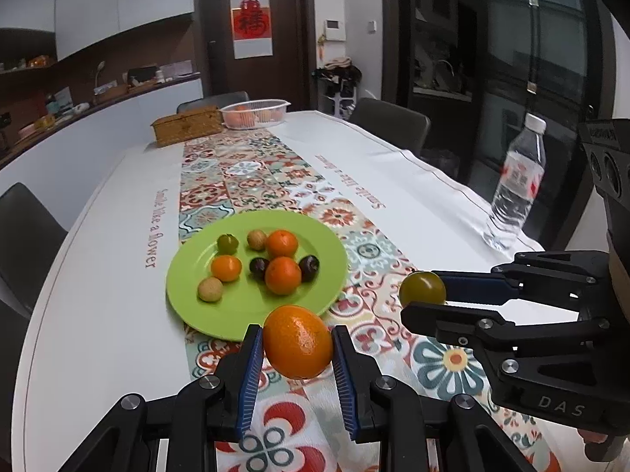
Input: With fake shallow focus locked on the nearest part of the scene, which of the large orange at pixel 298,346 or the tan round fruit at pixel 211,285 would look crisper?
Output: The large orange.
Input: Suppose the tan round fruit at pixel 211,285 gets nudged to the left in the picture; would it end up more centred?
Output: No.
